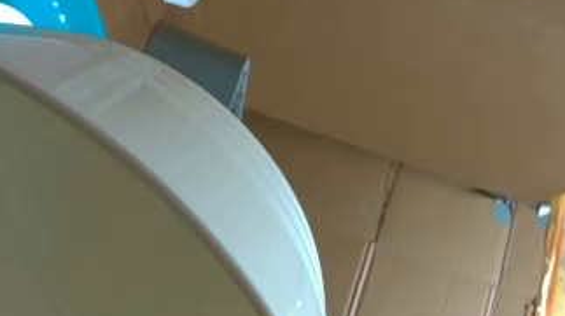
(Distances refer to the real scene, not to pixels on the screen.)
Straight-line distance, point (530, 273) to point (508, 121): 396 mm.
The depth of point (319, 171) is 1164 mm.
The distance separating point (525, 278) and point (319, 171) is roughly 453 mm.
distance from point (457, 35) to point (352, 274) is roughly 576 mm
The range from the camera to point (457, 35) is 670 mm.
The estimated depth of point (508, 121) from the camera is 818 mm.
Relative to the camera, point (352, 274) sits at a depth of 1101 mm.
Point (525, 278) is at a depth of 1060 mm.
